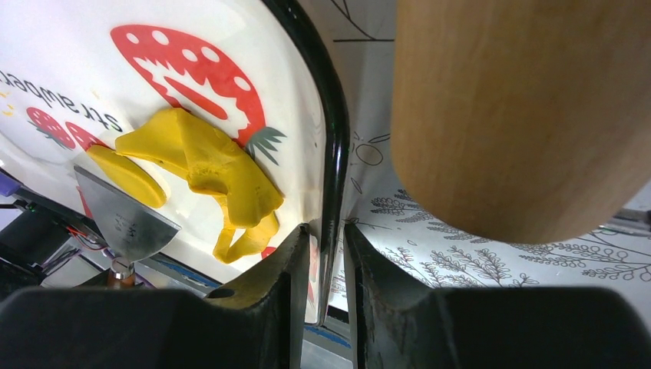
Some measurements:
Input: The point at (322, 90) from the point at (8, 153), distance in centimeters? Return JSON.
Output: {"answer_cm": 36.2}
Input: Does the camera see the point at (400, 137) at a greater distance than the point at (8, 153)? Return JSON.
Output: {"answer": false}
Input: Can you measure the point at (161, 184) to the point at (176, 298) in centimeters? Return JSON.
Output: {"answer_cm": 18.8}
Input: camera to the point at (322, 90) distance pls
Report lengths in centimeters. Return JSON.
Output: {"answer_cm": 9.0}
